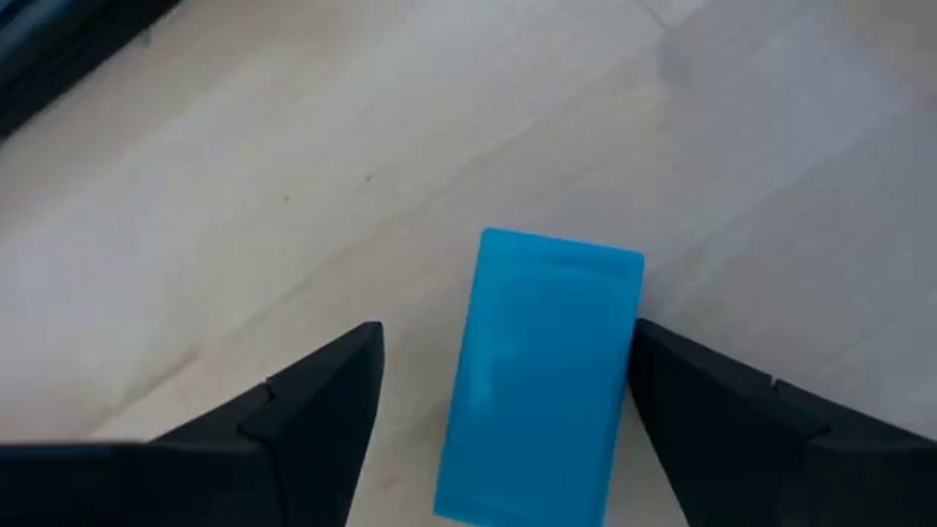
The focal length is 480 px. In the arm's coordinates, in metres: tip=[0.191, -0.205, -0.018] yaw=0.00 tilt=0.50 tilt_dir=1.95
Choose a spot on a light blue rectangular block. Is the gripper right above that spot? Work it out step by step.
Light blue rectangular block: at (524, 467)
Going straight down, the gripper lands at: (512, 340)
Offset right in the image: about 0.004 m
Offset up in the image: about -0.023 m
Image right, in the arm's axes = (cos(yaw), sin(yaw)) = (cos(0.00), sin(0.00)) = (1.000, 0.000)
Image up, in the arm's axes = (-sin(yaw), cos(yaw)) = (0.000, 1.000)
Move = offset right * image right + offset up * image up = 0.004 * (1.000, 0.000) + (-0.023) * (0.000, 1.000) = (0.004, -0.023) m
Target = tip + move = (0.191, -0.205) + (0.004, -0.023) = (0.195, -0.228) m
Distance to move = sqrt(0.004^2 + (-0.023)^2) = 0.023 m
Lined up (within 0.02 m)? 0.023 >= 0.02, so no
